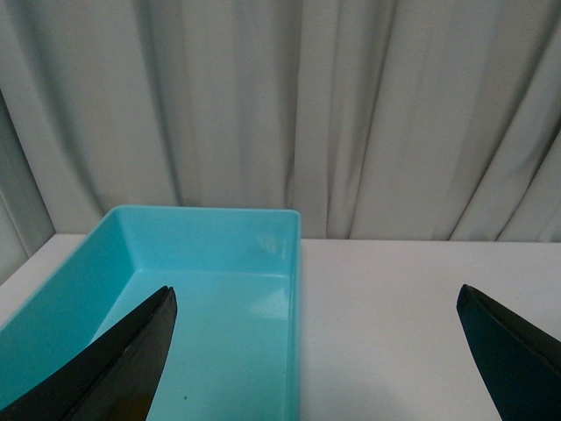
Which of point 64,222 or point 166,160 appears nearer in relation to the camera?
point 166,160

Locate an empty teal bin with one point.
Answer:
(202, 241)

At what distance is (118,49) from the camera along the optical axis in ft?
1.27

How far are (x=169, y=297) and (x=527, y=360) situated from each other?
87 millimetres

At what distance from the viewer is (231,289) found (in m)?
0.46

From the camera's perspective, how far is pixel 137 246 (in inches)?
18.53

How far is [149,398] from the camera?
3.35 inches

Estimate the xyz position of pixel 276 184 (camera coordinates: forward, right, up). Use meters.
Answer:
(0.498, -0.005, 0.044)

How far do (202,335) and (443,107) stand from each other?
0.40 m

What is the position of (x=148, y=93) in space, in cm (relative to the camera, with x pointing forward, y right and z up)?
(41.4, -15.6, 14.5)

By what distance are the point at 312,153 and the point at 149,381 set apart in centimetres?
40.0

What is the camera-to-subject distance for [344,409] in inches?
13.07

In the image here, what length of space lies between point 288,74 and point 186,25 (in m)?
0.13

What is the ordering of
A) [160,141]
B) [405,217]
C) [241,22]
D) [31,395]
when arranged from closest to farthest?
[31,395]
[241,22]
[160,141]
[405,217]

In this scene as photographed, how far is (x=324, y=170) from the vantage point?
0.47m

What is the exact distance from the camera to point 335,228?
551 millimetres

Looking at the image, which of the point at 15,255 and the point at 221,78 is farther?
the point at 15,255

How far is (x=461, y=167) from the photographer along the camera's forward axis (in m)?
0.49
